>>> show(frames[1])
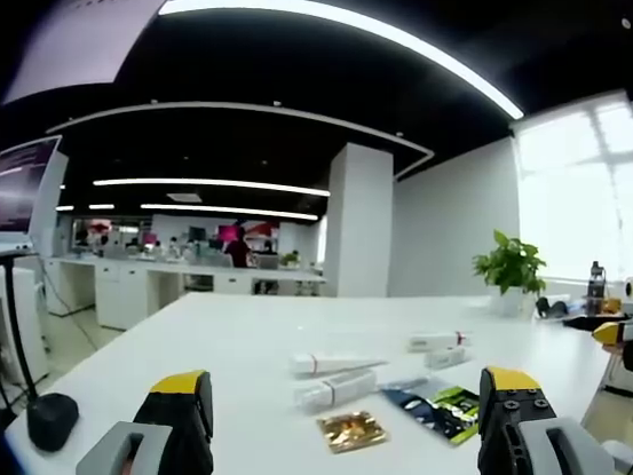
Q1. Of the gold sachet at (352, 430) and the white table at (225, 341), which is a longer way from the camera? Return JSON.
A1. {"result": "white table"}

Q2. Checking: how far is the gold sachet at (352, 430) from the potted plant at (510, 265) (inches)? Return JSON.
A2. {"result_in": 38.9}

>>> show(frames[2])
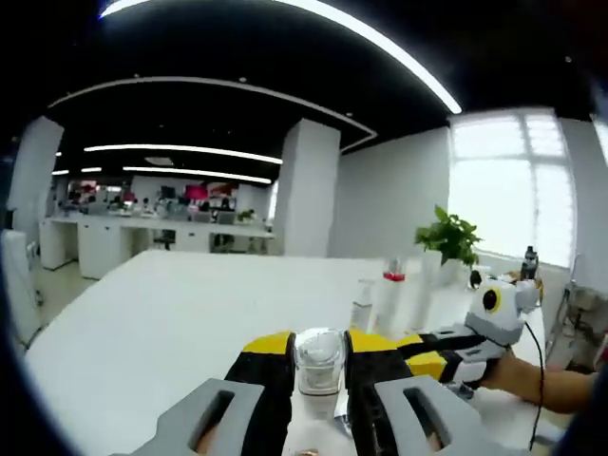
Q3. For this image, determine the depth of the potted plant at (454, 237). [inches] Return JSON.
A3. {"result_in": 30.7}

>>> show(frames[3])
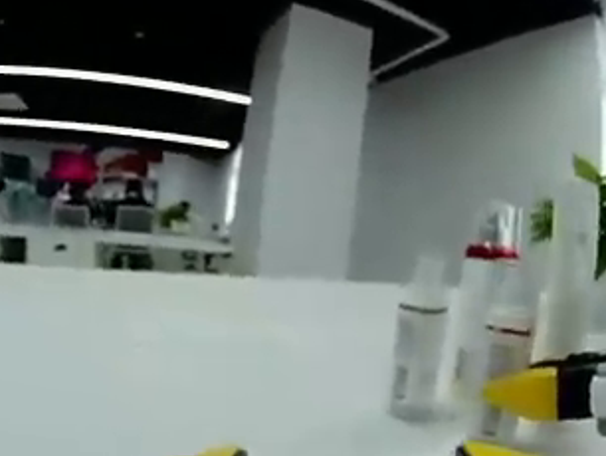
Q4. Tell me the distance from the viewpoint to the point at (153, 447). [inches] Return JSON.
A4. {"result_in": 8.0}

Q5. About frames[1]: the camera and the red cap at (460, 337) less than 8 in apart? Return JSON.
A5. {"result": false}

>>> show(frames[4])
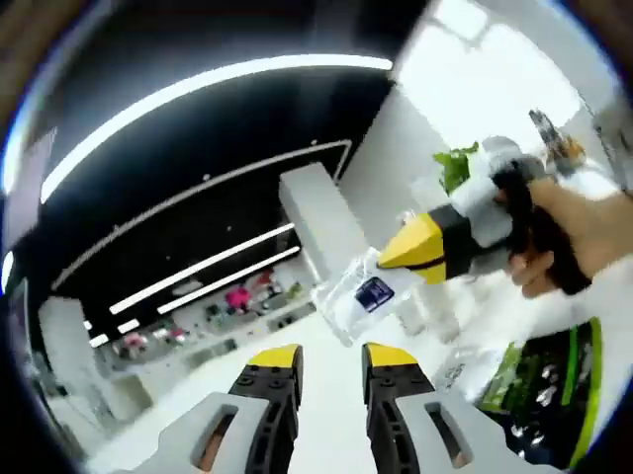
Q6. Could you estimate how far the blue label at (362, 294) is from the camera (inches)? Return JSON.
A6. {"result_in": 5.2}

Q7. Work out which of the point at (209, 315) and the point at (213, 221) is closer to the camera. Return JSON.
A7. {"result": "point at (213, 221)"}

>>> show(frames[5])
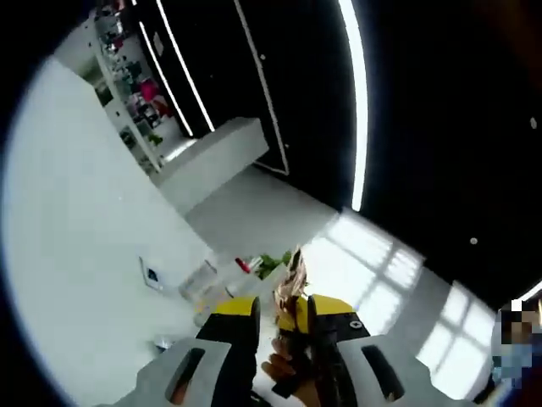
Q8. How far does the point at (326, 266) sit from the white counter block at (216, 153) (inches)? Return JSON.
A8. {"result_in": 93.7}

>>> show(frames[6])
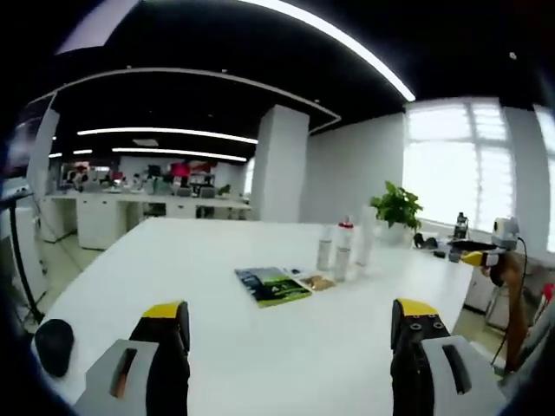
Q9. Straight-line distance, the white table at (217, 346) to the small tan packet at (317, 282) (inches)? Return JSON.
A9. {"result_in": 10.7}

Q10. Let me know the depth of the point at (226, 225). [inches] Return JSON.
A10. {"result_in": 36.5}

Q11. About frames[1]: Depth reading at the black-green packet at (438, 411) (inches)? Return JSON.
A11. {"result_in": 8.2}

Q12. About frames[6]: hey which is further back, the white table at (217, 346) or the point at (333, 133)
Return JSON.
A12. {"result": "point at (333, 133)"}

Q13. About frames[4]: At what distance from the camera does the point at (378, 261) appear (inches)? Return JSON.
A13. {"result_in": 5.4}

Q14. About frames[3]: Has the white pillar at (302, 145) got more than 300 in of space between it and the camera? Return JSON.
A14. {"result": false}

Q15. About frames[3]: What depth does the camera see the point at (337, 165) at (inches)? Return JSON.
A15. {"result_in": 117.3}

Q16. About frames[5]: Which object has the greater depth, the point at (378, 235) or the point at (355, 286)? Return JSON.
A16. {"result": "point at (378, 235)"}

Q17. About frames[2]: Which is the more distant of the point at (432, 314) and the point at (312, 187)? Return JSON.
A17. {"result": "point at (312, 187)"}

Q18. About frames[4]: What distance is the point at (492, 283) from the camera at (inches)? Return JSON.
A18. {"result_in": 9.7}

